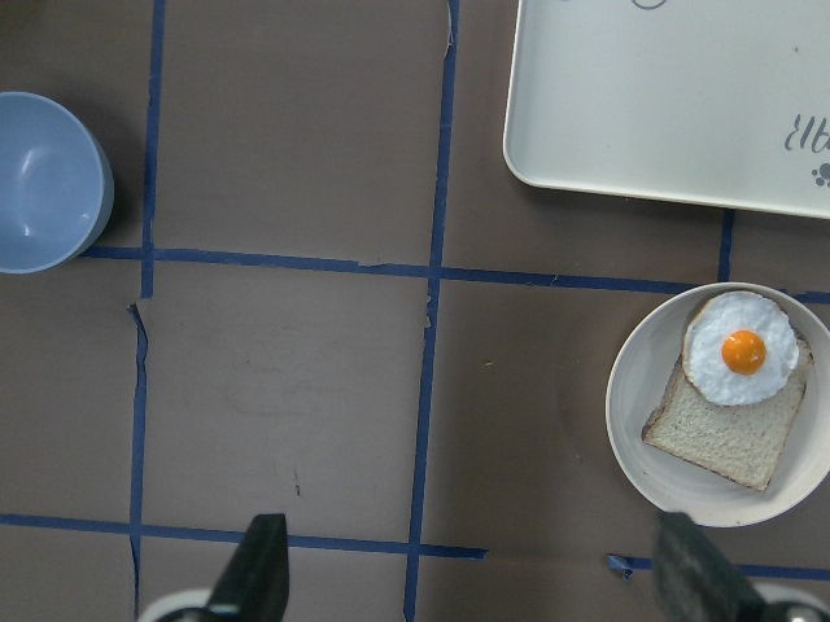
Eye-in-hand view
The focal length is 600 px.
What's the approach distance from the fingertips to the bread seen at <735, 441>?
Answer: Still 12.7 inches.
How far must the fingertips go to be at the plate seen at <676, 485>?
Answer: 16.0 inches in a straight line.
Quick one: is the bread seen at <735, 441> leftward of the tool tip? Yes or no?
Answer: no
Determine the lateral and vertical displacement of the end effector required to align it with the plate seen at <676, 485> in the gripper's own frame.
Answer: The sideways and vertical offset from the gripper's axis to the plate seen at <676, 485> is 8.0 inches right and 4.8 inches down.
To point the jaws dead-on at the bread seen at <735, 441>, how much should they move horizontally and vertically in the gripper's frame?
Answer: Move the gripper 9.7 inches right and 3.2 inches down.
